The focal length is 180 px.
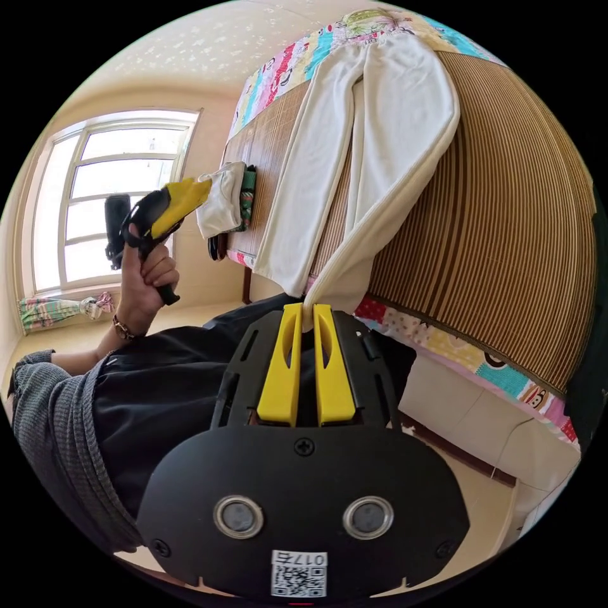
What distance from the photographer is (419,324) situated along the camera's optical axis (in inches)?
10.73

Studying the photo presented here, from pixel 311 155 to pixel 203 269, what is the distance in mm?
1518

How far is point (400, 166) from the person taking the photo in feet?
0.72

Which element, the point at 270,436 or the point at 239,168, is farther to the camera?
the point at 239,168

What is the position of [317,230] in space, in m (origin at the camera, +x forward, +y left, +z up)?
(0.401, -0.040, 0.194)

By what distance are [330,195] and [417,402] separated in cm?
115.7

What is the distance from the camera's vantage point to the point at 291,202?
0.46 m

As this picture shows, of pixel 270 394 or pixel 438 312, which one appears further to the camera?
pixel 438 312

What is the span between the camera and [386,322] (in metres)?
0.33

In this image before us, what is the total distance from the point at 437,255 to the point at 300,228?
331mm

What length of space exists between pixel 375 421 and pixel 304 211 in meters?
0.48

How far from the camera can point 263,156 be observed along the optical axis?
1.767ft

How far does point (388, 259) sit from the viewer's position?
302 millimetres

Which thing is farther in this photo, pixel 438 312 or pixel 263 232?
pixel 263 232

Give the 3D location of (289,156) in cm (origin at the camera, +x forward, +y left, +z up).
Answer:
(43.5, 3.8, 49.0)

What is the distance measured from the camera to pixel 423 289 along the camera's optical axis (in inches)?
10.27

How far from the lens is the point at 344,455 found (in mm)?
42

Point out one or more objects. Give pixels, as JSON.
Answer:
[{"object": "bed", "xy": [506, 373]}, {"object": "brown striped mat", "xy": [506, 190]}, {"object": "printed cotton sheet", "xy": [285, 57]}]
